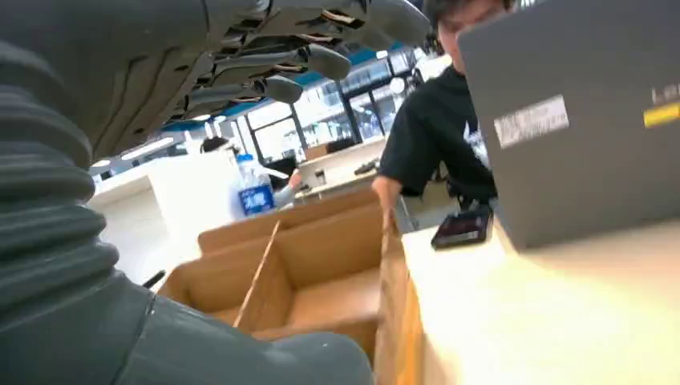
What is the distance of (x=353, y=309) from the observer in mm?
242

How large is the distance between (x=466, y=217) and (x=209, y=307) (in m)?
0.38

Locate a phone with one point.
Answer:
(463, 229)

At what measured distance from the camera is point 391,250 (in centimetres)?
23.1

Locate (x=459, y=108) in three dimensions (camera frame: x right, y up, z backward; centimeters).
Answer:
(25.4, 18.1, -73.0)

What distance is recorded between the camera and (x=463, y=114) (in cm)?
72.9

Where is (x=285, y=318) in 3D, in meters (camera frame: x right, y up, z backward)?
(-0.041, -0.095, -0.267)

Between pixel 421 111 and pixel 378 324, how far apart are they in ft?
2.09

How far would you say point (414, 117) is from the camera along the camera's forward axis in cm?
75.4

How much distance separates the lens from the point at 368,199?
0.911ft

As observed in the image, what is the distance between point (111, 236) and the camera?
71.1 centimetres

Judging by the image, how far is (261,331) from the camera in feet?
0.76

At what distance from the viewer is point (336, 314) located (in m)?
0.25
